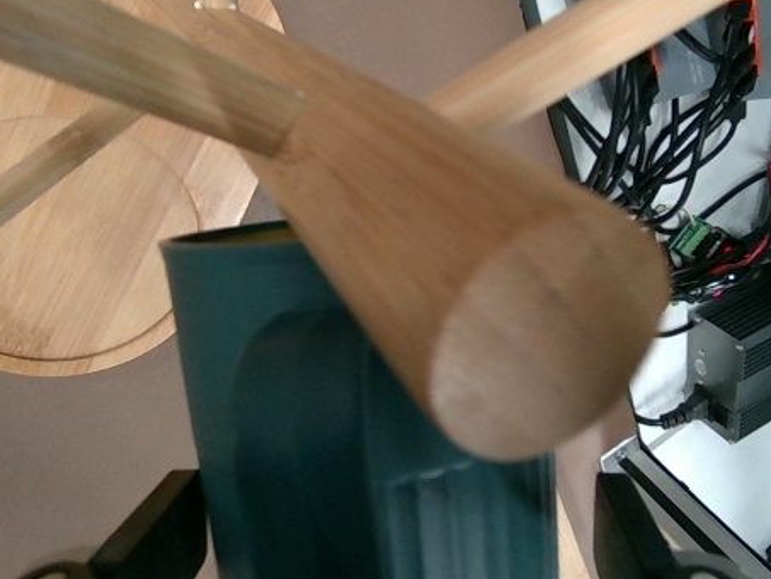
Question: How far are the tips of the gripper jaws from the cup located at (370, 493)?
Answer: 0.083 m

